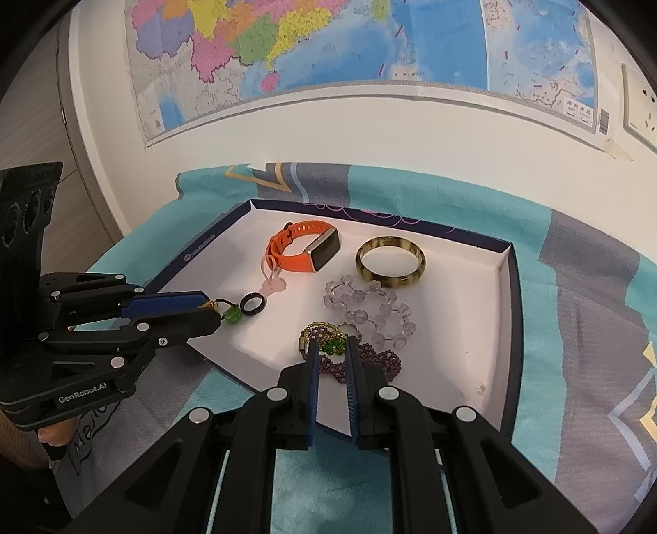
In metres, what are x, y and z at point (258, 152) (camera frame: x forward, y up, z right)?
(0.358, 0.214, -0.116)

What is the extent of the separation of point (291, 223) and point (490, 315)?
207mm

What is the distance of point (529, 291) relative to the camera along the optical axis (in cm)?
17.1

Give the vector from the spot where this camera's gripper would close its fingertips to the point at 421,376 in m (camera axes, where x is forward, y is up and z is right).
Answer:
(0.014, -0.021, 0.056)

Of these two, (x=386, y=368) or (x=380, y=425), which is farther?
(x=386, y=368)

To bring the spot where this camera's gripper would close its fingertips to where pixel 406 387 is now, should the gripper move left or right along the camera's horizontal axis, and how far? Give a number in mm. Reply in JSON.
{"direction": "right", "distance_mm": 46}

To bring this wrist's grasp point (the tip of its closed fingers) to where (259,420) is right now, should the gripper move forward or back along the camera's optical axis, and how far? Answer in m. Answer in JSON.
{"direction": "back", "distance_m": 0.064}

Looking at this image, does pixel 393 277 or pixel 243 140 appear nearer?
pixel 393 277

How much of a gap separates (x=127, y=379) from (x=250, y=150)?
39.1 cm

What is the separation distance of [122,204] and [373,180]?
1296mm

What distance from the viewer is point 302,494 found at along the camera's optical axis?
101 millimetres

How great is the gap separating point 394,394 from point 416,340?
0.093m

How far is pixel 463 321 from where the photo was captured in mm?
166

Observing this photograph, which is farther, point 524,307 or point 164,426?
point 524,307

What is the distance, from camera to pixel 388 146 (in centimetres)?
26.3

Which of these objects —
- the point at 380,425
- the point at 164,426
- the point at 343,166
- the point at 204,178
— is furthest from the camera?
the point at 204,178

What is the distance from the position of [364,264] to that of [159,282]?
199 mm

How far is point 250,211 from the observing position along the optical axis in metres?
0.297

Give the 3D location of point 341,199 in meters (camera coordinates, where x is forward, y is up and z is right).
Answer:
(0.321, 0.113, 0.015)

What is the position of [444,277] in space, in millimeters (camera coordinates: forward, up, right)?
(198, 6, 97)

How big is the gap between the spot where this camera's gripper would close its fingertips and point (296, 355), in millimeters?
46

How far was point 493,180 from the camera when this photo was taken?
222 mm

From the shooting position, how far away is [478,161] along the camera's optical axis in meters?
0.219

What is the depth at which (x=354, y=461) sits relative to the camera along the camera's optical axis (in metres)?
0.113

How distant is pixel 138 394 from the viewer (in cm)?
14.9

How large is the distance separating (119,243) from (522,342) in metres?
0.577

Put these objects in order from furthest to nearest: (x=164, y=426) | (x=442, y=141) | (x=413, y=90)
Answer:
(x=442, y=141) > (x=413, y=90) > (x=164, y=426)
